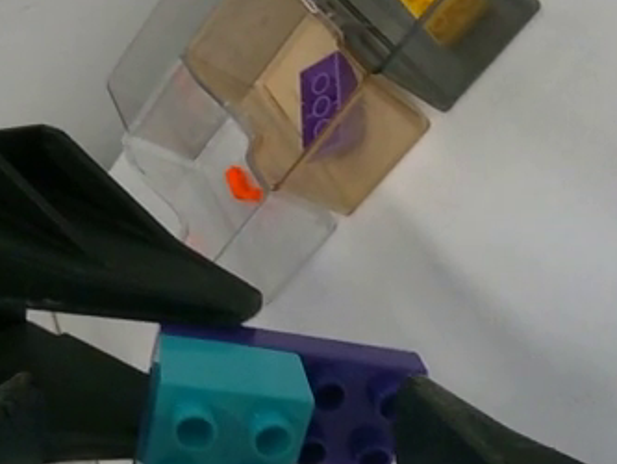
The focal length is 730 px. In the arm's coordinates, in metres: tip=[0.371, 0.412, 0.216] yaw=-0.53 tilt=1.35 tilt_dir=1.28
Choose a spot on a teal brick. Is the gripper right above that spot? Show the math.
Teal brick: pixel (215, 431)
Spot straight below the gripper: (218, 392)
Offset right in the image ~ 0.000 m
Offset up in the image ~ -0.008 m
Image right, in the arm's axes = (cos(yaw), sin(yaw)) = (cos(-0.53), sin(-0.53)) = (0.863, -0.506)
Image up, in the arm's axes = (-sin(yaw), cos(yaw)) = (0.506, 0.863)
Move = offset right * image right + offset up * image up = 0.000 * (0.863, -0.506) + (-0.008) * (0.506, 0.863) = (-0.004, -0.007) m
New position = tip + move = (0.371, 0.412) + (-0.004, -0.007) = (0.367, 0.405) m
Distance to move = sqrt((-0.004)**2 + (-0.007)**2) = 0.008 m
Lined up (within 0.02 m)? 0.008 < 0.02, so yes
